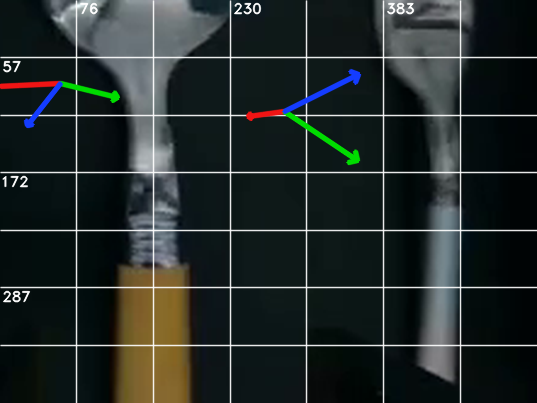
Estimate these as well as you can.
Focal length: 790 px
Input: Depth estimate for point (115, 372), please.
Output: 15.2 cm
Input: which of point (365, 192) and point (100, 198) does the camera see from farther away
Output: point (365, 192)
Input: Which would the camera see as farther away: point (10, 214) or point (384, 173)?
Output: point (384, 173)
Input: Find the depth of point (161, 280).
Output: 14.9 cm
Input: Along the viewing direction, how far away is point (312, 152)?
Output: 17.0 cm
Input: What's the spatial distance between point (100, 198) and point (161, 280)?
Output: 2.0 cm
